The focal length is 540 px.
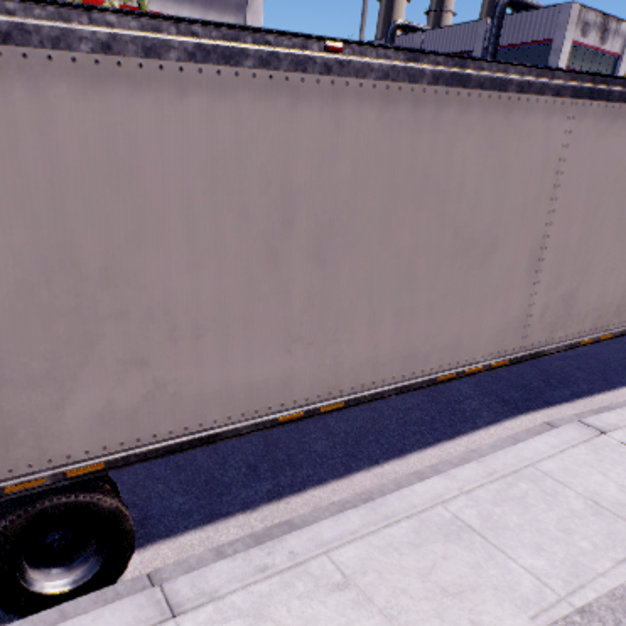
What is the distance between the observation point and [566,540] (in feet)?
14.4

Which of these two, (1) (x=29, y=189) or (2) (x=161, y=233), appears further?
(2) (x=161, y=233)

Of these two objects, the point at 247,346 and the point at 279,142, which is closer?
the point at 279,142

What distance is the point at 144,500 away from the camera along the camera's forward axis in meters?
5.12

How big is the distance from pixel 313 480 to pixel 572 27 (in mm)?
49279

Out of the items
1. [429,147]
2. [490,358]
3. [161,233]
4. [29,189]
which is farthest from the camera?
[490,358]

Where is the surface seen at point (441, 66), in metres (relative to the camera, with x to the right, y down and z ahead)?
(0.97, -1.86, 4.43)

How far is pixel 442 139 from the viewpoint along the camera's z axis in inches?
181

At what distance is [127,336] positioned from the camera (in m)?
3.58

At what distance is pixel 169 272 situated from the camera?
3629 millimetres

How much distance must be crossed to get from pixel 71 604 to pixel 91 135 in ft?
10.9

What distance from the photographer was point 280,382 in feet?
14.3

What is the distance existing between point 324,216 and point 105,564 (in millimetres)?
3156

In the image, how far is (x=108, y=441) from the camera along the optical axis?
12.1ft

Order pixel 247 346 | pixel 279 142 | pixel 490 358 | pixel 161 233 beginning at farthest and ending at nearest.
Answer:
pixel 490 358
pixel 247 346
pixel 279 142
pixel 161 233

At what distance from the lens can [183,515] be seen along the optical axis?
4918 millimetres

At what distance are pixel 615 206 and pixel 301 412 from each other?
13.9 ft

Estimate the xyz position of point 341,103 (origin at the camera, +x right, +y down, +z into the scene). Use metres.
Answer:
(0.19, -1.44, 4.01)

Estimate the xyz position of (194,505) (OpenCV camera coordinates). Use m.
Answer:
(-1.16, 1.89, 5.06)

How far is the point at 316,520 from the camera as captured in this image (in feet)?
15.8

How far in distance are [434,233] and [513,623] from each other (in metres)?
3.11

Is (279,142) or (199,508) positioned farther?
(199,508)

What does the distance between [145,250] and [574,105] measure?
4.21m
